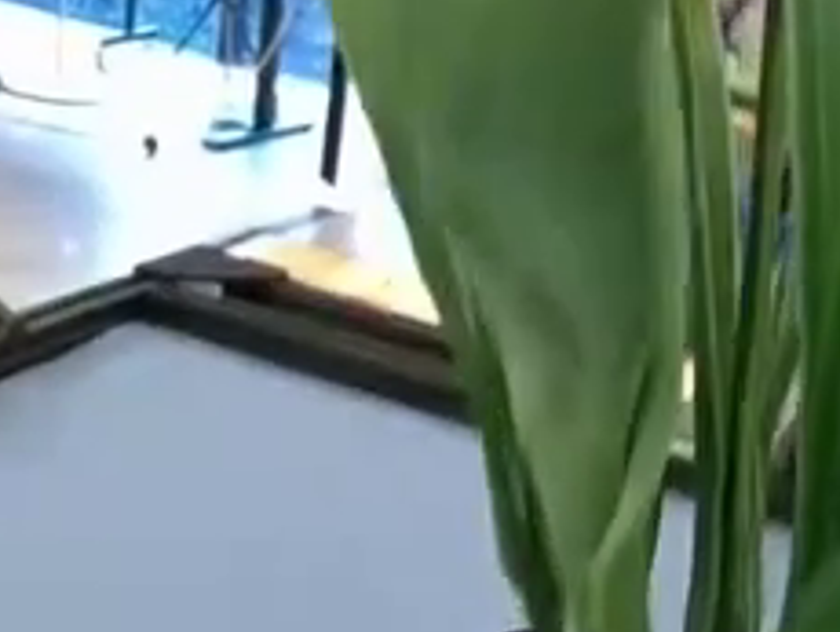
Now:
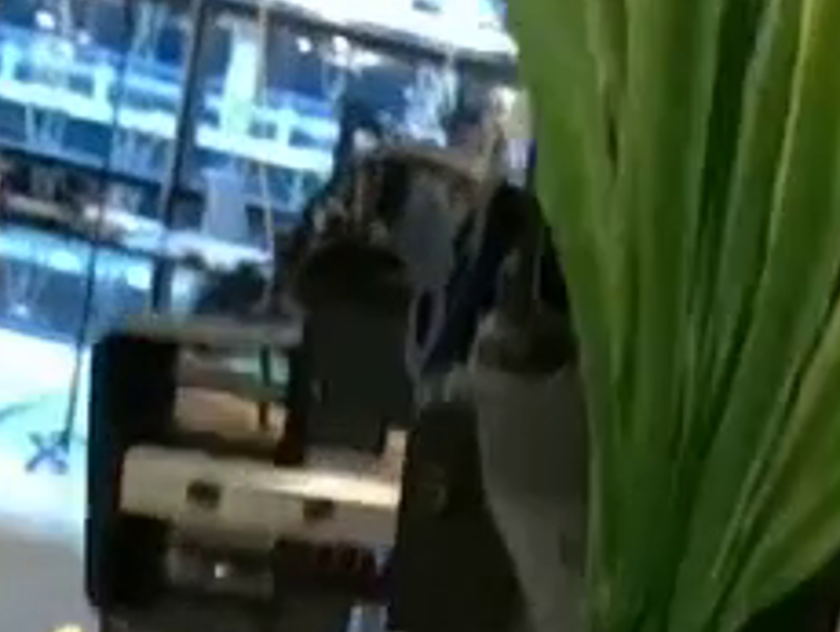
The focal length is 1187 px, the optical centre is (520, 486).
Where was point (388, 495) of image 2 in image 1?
out of view
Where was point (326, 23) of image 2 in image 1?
out of view
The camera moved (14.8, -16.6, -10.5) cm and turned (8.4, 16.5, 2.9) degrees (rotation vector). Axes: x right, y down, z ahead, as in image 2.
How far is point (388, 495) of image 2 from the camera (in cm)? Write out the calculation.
Same point in image 1: out of view, so can't triangulate
Estimated depth ≈ 20.3 cm
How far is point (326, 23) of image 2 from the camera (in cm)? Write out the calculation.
Same point in image 1: out of view, so can't triangulate
Estimated depth ≈ 420.3 cm
